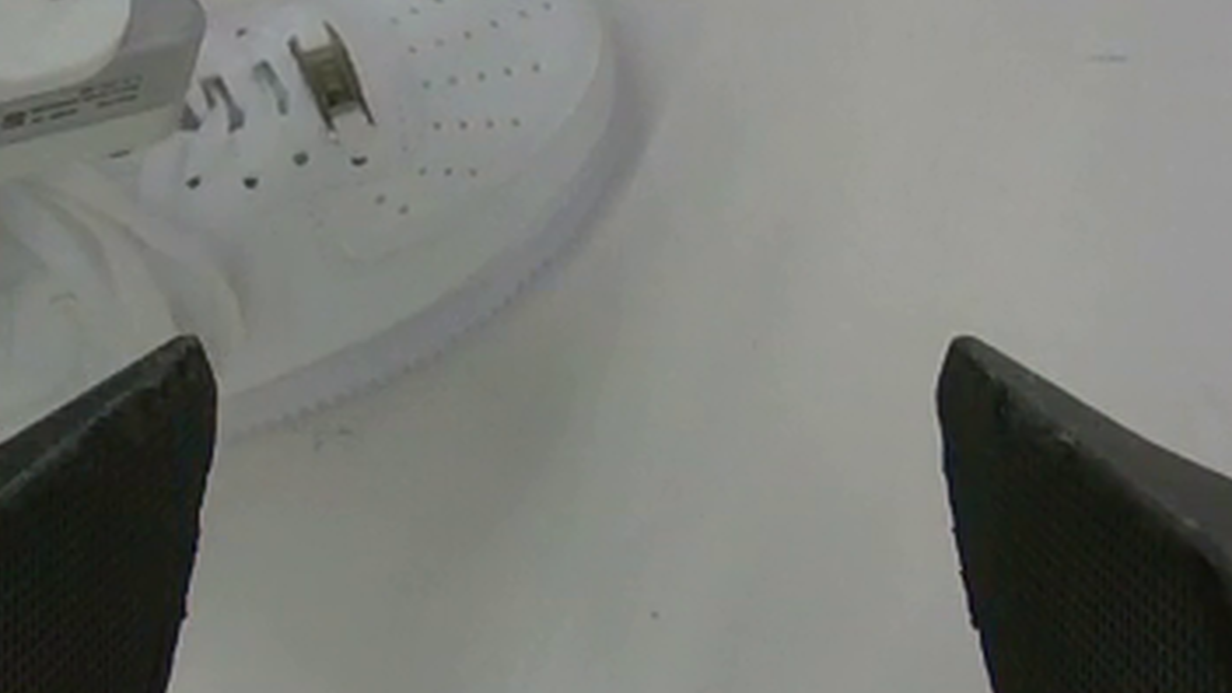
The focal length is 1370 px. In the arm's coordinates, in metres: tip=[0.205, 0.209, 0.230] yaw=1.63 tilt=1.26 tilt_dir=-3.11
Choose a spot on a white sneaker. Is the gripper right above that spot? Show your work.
White sneaker: pixel (393, 145)
Spot straight below the gripper: (517, 588)
Error right in the image: about -0.032 m
Error up in the image: about 0.097 m
Image right, in the arm's axes = (cos(yaw), sin(yaw)) = (cos(1.63), sin(1.63)) = (-0.059, 0.998)
Image up, in the arm's axes = (-sin(yaw), cos(yaw)) = (-0.998, -0.059)
Move = error right * image right + error up * image up = -0.032 * (-0.059, 0.998) + 0.097 * (-0.998, -0.059) = (-0.095, -0.038) m
Goal = tip + move = (0.205, 0.209) + (-0.095, -0.038) = (0.110, 0.171) m
Length of the move = sqrt((-0.095)^2 + (-0.038)^2) = 0.102 m
Lined up (within 0.02 m)? 0.102 >= 0.02, so no
